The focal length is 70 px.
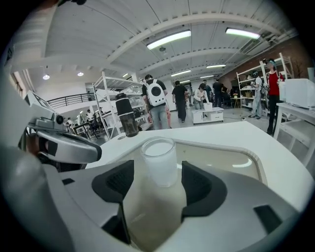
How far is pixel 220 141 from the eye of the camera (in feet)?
0.635

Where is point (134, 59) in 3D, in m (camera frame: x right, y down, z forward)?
(-0.921, -2.653, 2.353)

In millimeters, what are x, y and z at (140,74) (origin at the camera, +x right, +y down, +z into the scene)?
(-921, -2748, 3548)

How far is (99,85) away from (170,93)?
461.5 cm

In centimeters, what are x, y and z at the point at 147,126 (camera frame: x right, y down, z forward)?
(-35.6, 6.9, 289.5)

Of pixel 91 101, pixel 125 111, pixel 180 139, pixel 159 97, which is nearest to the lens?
pixel 180 139

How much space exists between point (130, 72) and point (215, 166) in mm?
3890

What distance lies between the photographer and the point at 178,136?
30.5 centimetres

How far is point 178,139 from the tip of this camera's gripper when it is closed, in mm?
181

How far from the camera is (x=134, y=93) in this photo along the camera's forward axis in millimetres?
2327

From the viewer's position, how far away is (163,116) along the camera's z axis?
160.0cm

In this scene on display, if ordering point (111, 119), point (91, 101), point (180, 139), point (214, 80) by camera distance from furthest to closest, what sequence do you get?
point (91, 101), point (214, 80), point (111, 119), point (180, 139)

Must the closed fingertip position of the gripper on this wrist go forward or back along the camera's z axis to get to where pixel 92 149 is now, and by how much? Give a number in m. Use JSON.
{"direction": "back", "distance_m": 0.022}

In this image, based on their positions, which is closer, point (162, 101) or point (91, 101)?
point (162, 101)

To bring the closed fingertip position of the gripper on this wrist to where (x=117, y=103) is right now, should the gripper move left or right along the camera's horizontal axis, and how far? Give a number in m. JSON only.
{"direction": "left", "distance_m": 0.221}

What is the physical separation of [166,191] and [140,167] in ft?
0.319

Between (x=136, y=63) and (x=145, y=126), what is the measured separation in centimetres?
284.1

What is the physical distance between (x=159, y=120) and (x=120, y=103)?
1.313 metres

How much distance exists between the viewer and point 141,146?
0.287 m

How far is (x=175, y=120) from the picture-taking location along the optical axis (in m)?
3.369

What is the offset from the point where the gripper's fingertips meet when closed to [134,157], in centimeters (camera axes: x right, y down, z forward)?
(-6.8, 5.5, 12.2)

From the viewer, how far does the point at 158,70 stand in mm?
3901

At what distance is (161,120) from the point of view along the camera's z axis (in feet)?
5.363

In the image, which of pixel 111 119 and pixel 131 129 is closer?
pixel 131 129

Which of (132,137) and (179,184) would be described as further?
(132,137)

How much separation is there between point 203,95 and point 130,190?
3216mm

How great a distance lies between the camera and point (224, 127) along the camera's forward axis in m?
0.267
